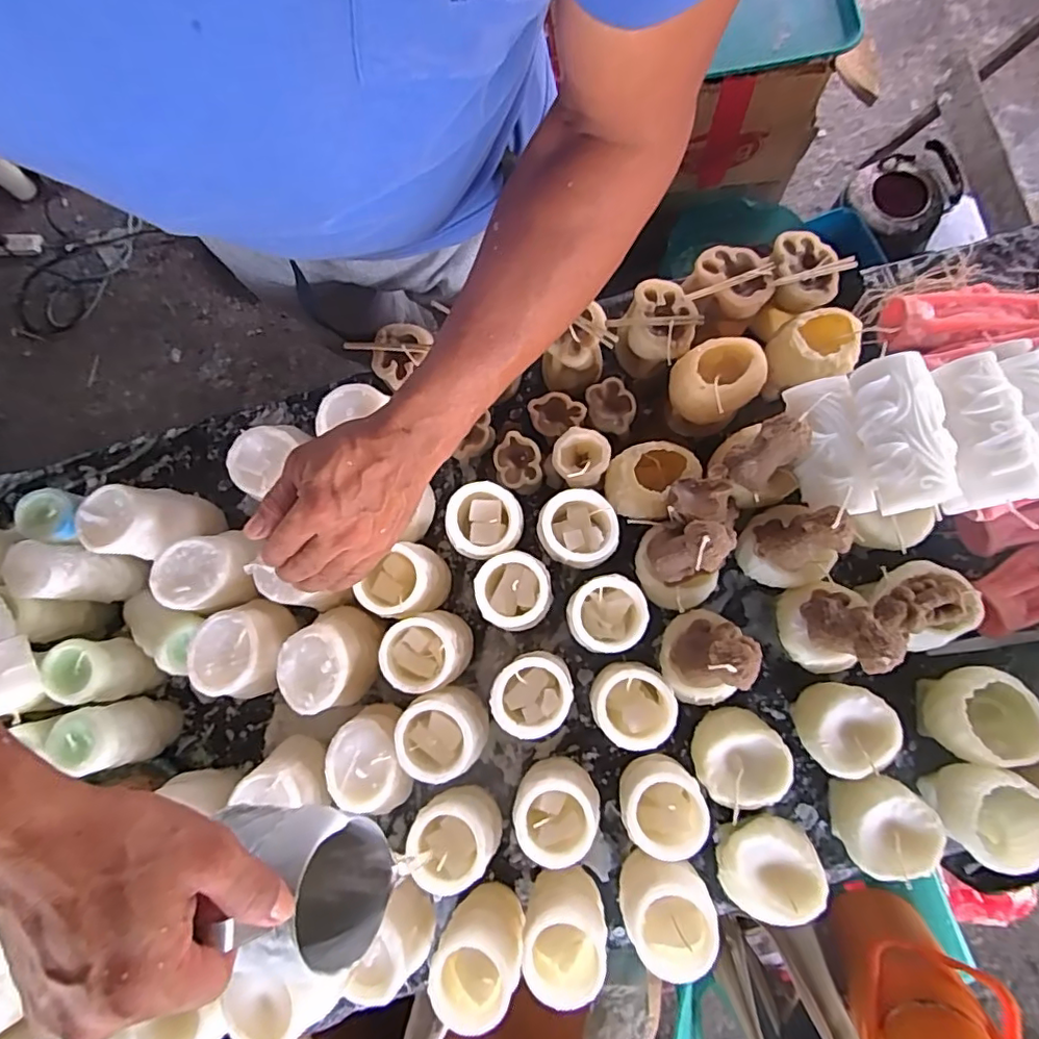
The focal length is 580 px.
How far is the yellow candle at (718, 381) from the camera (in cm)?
51.6
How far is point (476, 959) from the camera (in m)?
0.43
